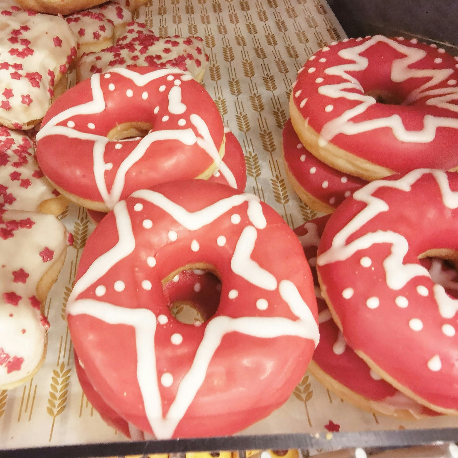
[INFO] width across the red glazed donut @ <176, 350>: 86 millimeters
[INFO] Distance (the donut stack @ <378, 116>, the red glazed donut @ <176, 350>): 134 millimeters
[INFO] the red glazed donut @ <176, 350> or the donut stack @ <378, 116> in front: the red glazed donut
